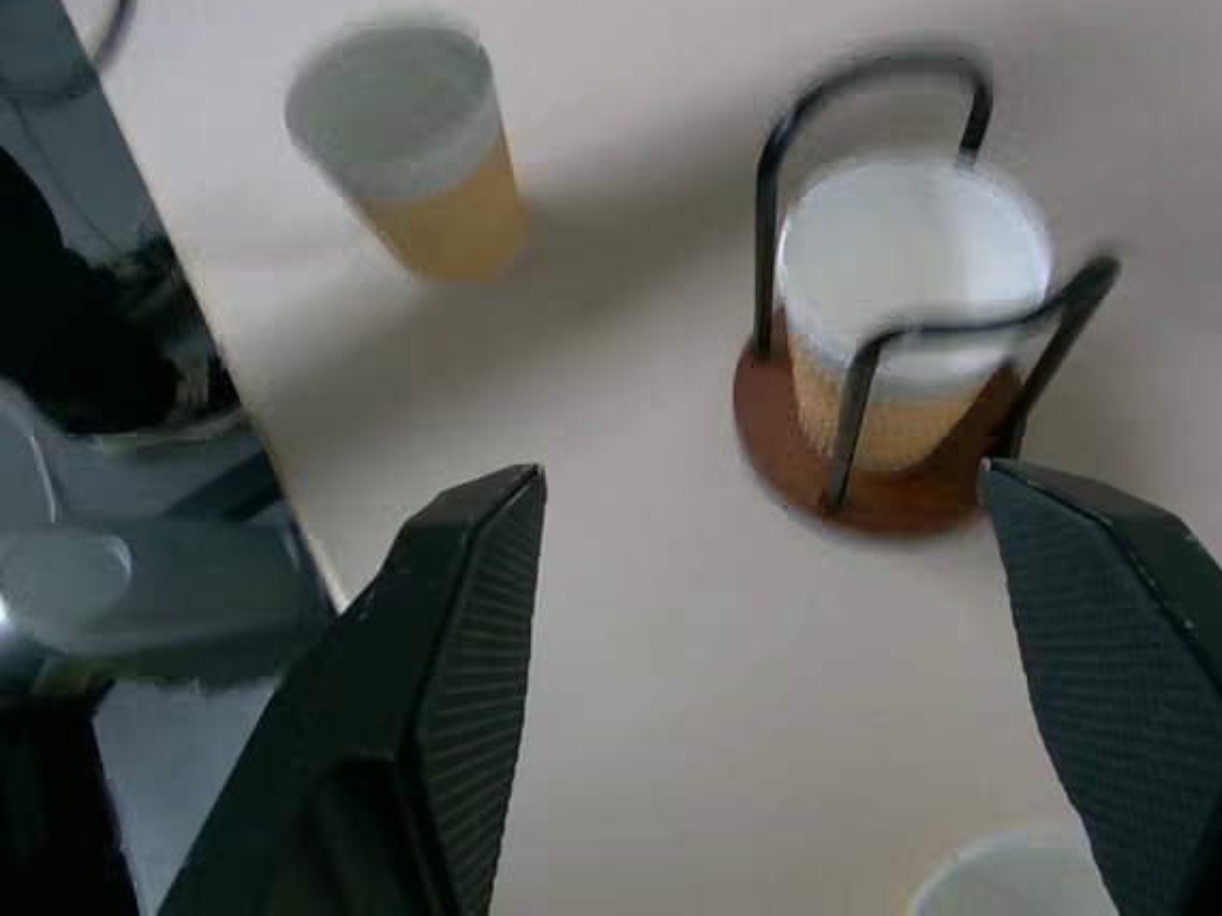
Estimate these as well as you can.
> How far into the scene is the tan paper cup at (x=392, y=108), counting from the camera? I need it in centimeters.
31.4 cm
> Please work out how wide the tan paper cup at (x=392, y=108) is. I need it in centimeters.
6.5 cm
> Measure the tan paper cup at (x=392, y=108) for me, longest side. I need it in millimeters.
101 mm
